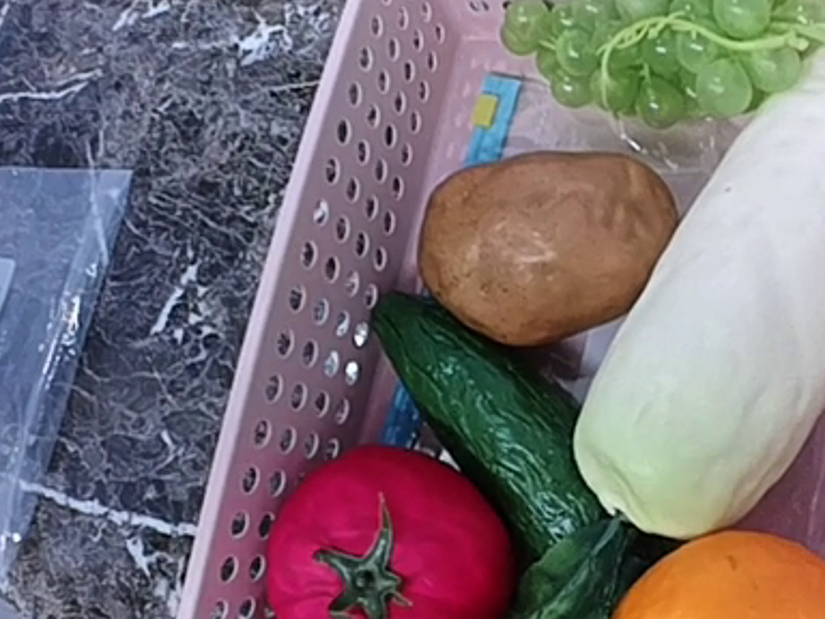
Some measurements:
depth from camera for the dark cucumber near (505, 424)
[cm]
23.0 cm
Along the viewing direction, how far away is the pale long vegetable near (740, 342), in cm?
17.0 cm
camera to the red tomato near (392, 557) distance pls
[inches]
8.0 in
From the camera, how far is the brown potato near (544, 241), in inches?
8.7 in
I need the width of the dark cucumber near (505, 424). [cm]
4.0 cm
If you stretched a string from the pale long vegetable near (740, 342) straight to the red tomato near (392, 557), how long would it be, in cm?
11.2 cm
